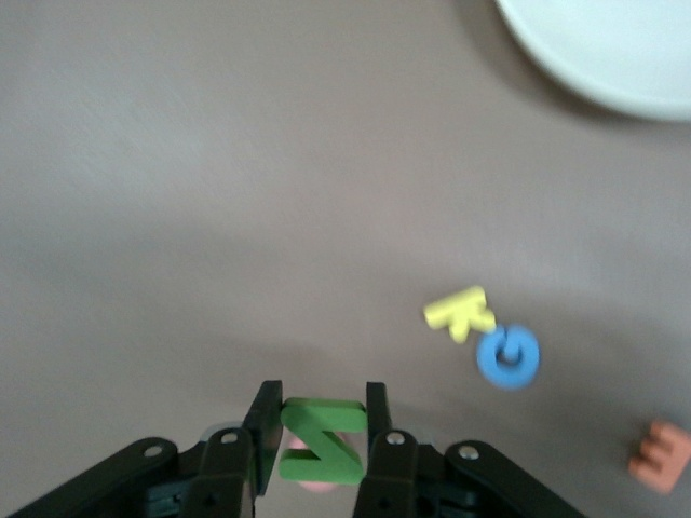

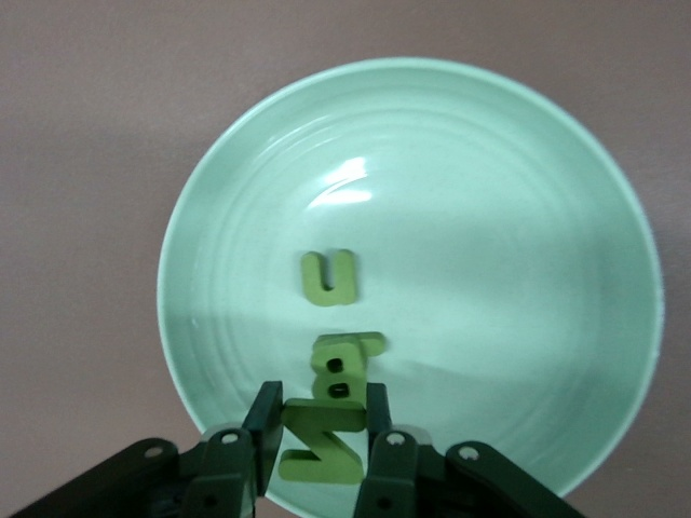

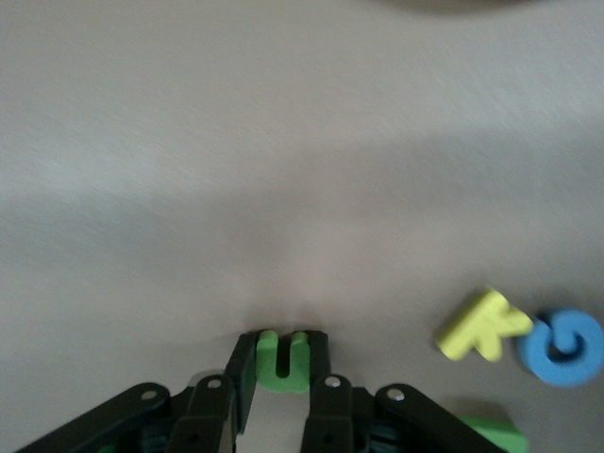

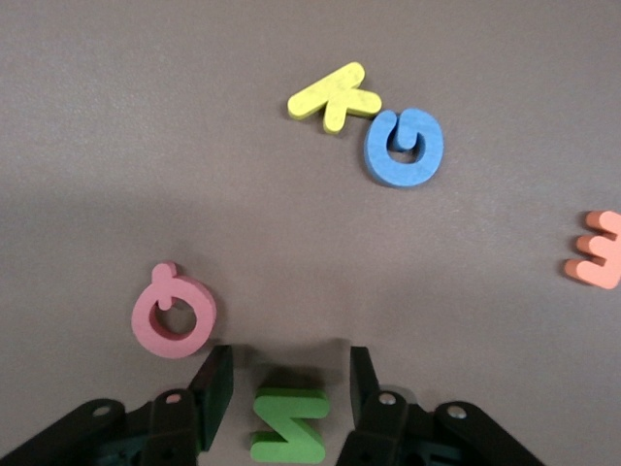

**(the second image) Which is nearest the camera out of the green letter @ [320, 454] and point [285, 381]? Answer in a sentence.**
When the green letter @ [320, 454] and point [285, 381] are compared by distance to the camera, the closer is the green letter @ [320, 454].

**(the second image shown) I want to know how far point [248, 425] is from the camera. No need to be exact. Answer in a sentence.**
In camera coordinates, point [248, 425] has a depth of 128 mm.

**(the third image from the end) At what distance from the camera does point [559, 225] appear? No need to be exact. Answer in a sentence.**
Along the camera's viewing axis, point [559, 225] is 170 mm out.

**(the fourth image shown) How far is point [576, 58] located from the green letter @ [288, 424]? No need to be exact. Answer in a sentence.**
Going straight from point [576, 58] to the green letter @ [288, 424] covers 199 mm.

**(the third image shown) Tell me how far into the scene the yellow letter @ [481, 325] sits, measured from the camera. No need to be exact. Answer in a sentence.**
Along the camera's viewing axis, the yellow letter @ [481, 325] is 147 mm out.

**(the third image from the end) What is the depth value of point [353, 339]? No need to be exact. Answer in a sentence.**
The range from the camera to point [353, 339] is 183 mm.

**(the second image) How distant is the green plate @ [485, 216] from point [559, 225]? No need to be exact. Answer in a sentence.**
The distance of point [559, 225] from the green plate @ [485, 216] is about 30 mm.

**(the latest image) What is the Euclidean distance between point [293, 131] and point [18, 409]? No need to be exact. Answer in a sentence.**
The direct distance between point [293, 131] and point [18, 409] works out to 163 mm.

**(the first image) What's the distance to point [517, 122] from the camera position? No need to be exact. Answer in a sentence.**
In camera coordinates, point [517, 122] has a depth of 230 mm.

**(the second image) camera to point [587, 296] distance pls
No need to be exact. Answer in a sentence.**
The distance from the camera to point [587, 296] is 170 mm.

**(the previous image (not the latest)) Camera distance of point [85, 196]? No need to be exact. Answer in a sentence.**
Point [85, 196] sits 152 mm from the camera.

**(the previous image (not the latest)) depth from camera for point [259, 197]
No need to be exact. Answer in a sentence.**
The camera's distance to point [259, 197] comes out to 150 mm.

